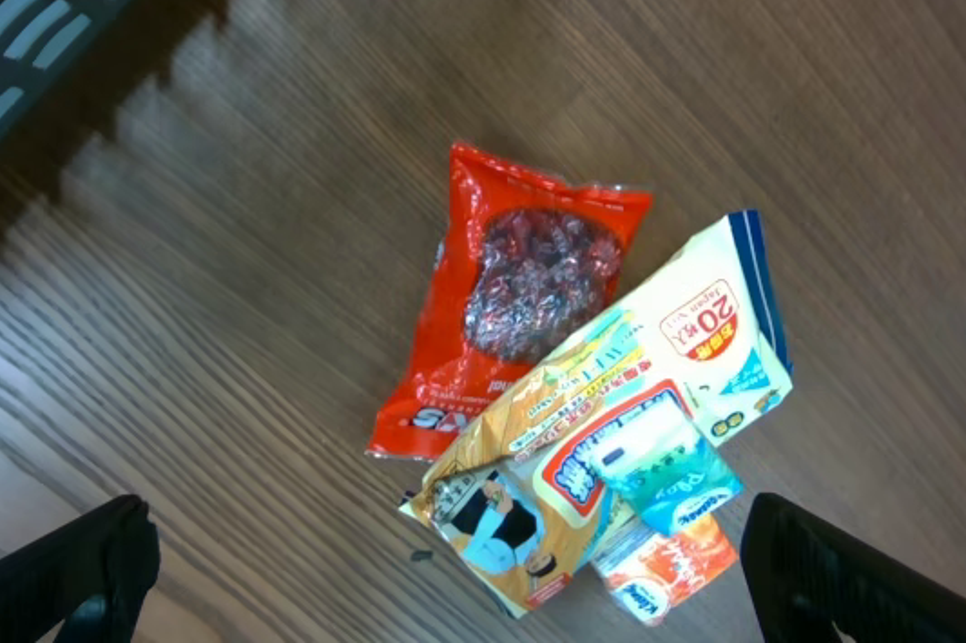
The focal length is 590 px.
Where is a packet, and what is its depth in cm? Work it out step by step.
Location: (685, 346)
Edges: (458, 553), (769, 287)
Size in pixels = √((769 - 458)² + (553 - 287)²) = 409 px
Actual size ≈ 20.0 cm
Distance from the camera = focal length × actual size / size in pixels = 590 × 20.0 / 409 = 28.9 cm
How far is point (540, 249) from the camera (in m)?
0.276
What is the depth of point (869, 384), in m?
0.370
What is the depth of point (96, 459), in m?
0.292
